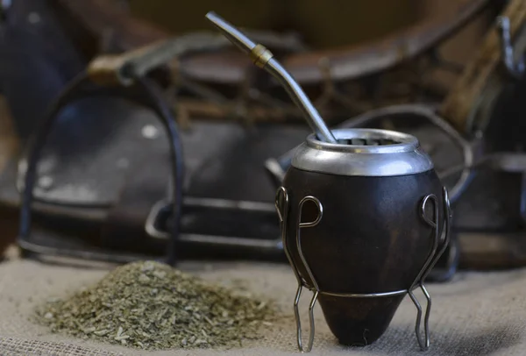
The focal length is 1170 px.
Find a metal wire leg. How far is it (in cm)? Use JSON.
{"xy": [430, 265], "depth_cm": 60.3}
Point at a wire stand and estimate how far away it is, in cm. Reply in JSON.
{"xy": [316, 288], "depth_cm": 58.8}
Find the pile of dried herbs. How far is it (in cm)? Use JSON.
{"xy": [158, 310], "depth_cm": 62.7}
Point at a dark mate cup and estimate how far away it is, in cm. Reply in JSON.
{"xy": [362, 229], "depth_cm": 56.7}
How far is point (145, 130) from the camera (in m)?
0.876
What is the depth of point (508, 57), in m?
0.712
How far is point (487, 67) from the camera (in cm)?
74.6
